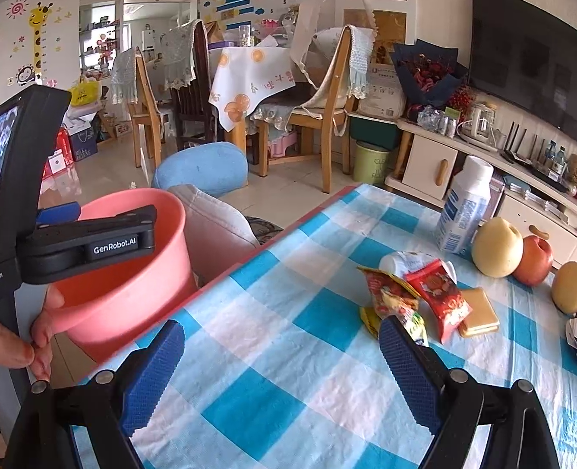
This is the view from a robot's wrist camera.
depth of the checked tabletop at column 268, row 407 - 16 cm
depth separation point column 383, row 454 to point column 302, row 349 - 7 cm
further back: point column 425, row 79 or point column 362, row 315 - point column 425, row 79
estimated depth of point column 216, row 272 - 34 cm
